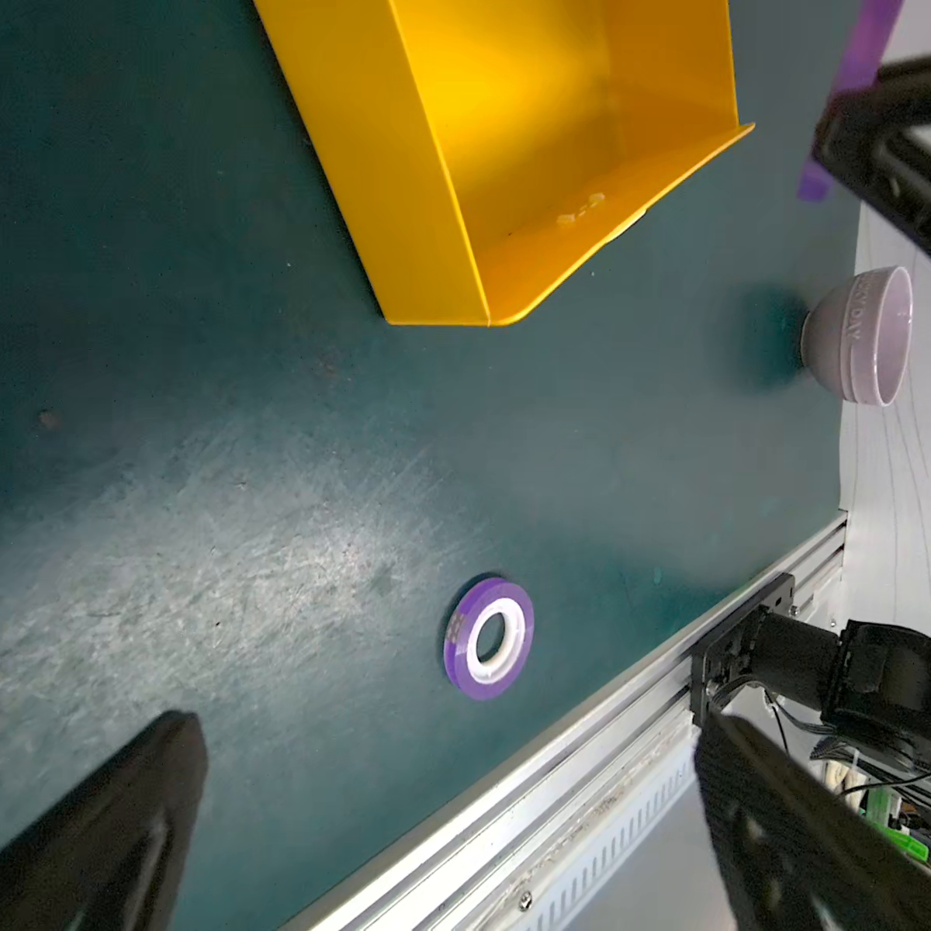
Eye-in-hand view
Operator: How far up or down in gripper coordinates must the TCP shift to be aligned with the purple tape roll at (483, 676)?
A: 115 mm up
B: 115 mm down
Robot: B: 115 mm down
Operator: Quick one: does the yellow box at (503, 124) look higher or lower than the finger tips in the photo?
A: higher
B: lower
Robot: A: higher
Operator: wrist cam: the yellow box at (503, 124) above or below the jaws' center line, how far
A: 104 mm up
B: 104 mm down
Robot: A: 104 mm up
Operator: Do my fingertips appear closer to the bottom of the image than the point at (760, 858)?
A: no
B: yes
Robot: A: no
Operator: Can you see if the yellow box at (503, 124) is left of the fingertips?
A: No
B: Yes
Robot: A: No
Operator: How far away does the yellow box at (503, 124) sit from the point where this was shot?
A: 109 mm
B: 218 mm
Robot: B: 218 mm
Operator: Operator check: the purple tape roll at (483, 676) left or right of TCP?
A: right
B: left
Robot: A: right
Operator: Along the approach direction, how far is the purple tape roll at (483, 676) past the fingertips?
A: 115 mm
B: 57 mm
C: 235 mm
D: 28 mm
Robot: A: 115 mm
